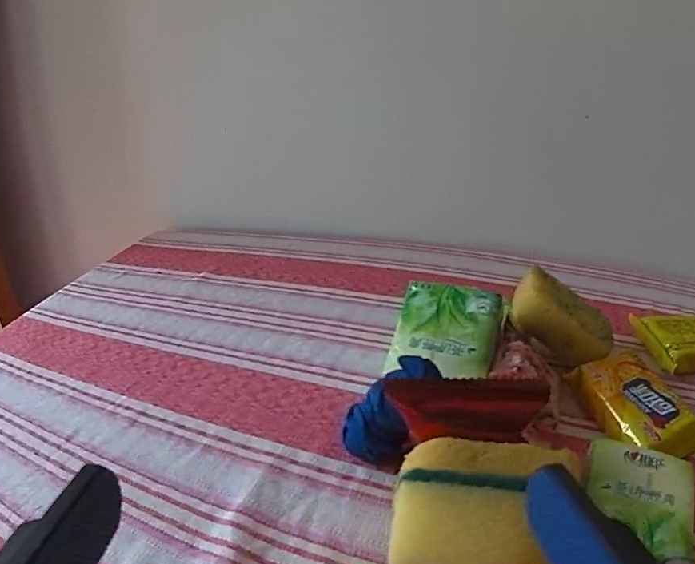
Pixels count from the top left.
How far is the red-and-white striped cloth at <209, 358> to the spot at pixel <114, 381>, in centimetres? 6.5 centimetres
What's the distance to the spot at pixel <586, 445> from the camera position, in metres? 0.217 metres
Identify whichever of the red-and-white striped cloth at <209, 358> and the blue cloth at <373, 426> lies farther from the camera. the red-and-white striped cloth
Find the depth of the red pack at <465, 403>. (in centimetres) 16.5 centimetres
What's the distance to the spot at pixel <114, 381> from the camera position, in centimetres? 29.0 centimetres
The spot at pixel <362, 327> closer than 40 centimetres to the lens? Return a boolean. true
